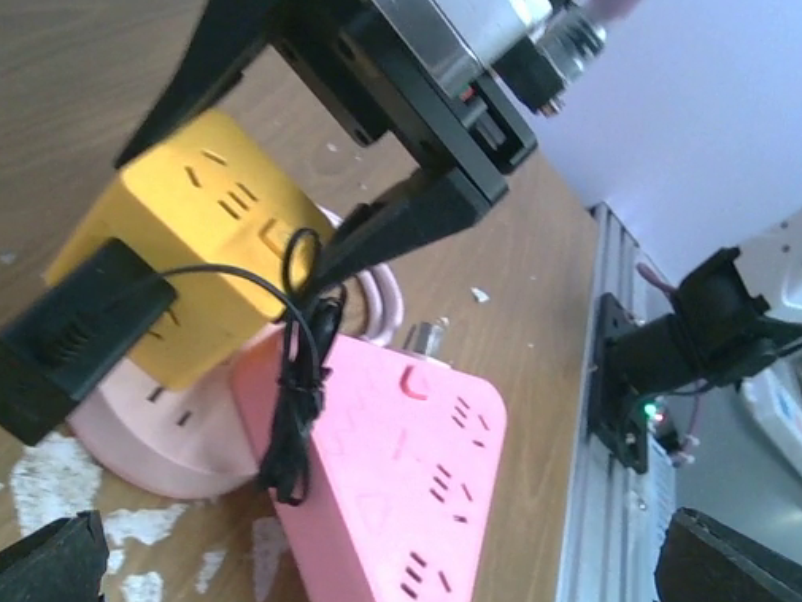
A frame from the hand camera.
Question: Give the distance from the end effector fingertips to the pink triangular power strip seen at (385, 537).
(A) 21cm
(B) 12cm
Answer: B

